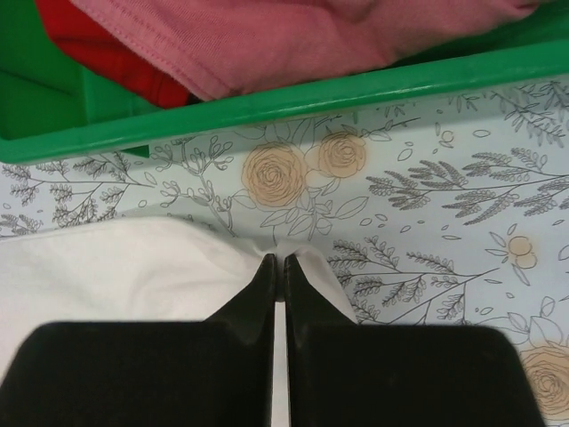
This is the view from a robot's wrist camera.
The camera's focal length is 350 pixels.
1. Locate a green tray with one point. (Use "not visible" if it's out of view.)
column 356, row 93
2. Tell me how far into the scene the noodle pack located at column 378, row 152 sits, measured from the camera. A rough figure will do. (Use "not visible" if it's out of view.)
not visible
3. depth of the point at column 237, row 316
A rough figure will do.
8 centimetres
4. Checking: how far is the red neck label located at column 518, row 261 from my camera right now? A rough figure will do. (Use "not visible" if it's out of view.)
not visible
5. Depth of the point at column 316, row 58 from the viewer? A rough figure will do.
15 centimetres
